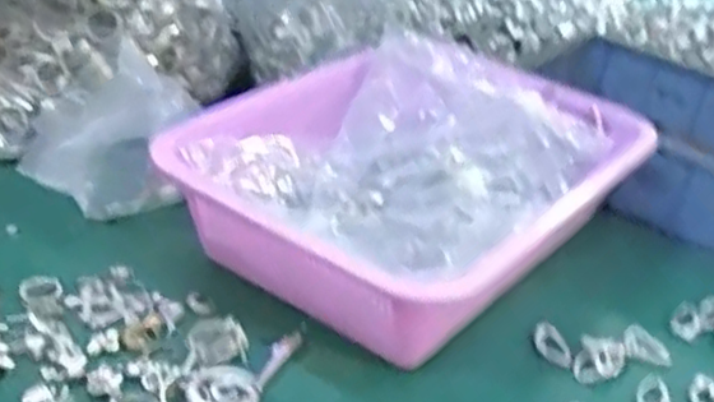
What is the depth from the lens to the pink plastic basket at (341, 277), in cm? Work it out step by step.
Edges: (149, 144), (657, 144)
Real size across the view ≈ 33.9 cm
Size in the image = 657 - 149 = 508 px
Focal length ≈ 900 px
Distance from the camera = focal length × real size / size in the image = 900 × 33.9 / 508 = 60.1 cm
